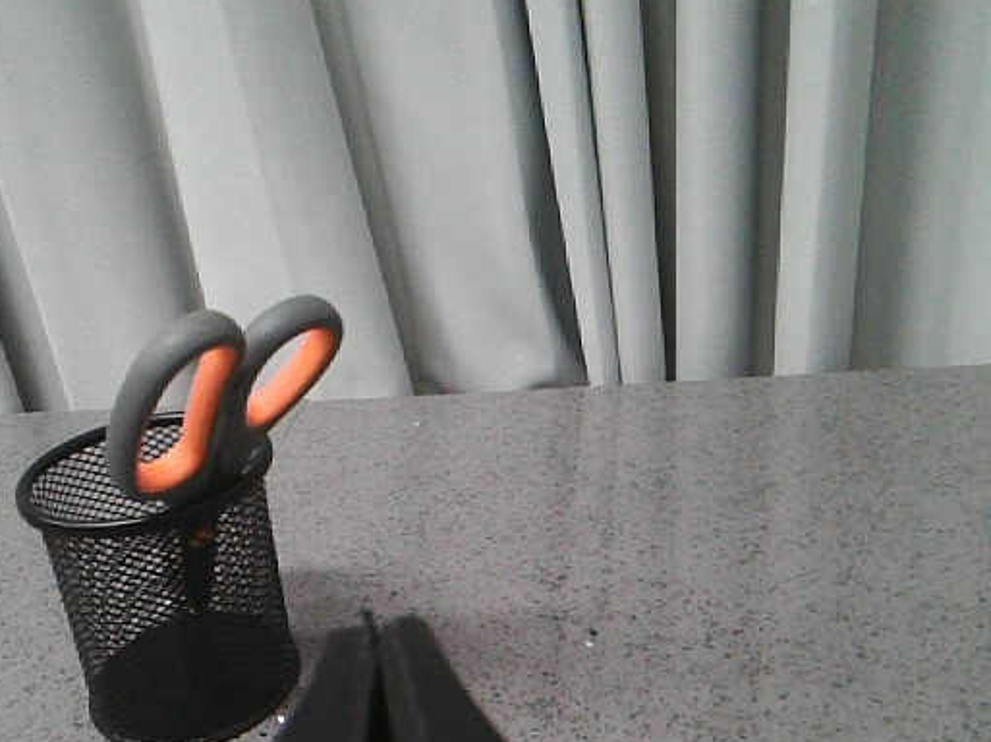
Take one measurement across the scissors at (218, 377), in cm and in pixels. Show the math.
Real size ≈ 6.9 cm
Opposite edges: (127, 493), (280, 301)
Size in pixels = √((280 − 127)² + (493 − 301)²) = 246 px
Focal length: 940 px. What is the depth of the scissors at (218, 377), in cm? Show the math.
Depth = focal length × real size ÷ size in pixels = 940 × 6.9 ÷ 246 = 26.4 cm
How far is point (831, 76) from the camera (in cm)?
50.3
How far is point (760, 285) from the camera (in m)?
0.586
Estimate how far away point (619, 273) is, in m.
0.570
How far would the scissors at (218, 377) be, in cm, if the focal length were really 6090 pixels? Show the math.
Depth = focal length × real size ÷ size in pixels = 6090 × 6.9 ÷ 246 = 170.8 cm
